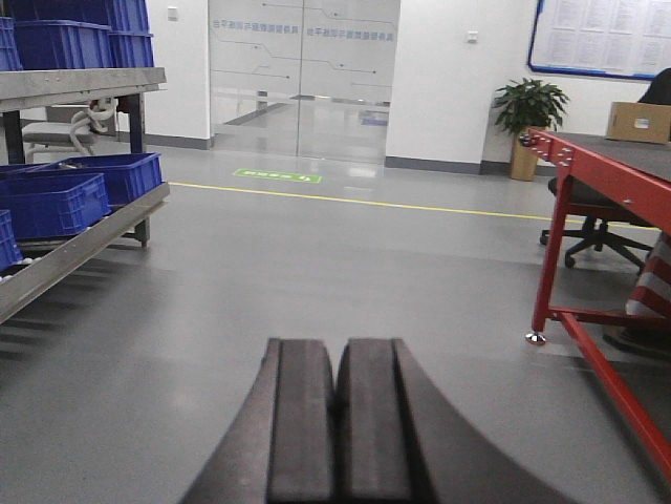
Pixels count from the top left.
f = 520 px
I want to know how far the point at x=492, y=236 is from the camera. Measure in metres. Roughly is fine. Leave out the unit.
3.3

What is the true 3D distance from the point at x=548, y=443 to the point at x=469, y=265 (metres)? Roughly is fine. Leave out the unit.
1.4

What's the distance to the point at x=469, y=265 from the camera position (metres)? Roughly is fine. Leave out the unit.
2.8

Looking at this photo, what's the depth of the point at x=55, y=252 (metres)? Roughly is fine. Leave out the unit.
1.6

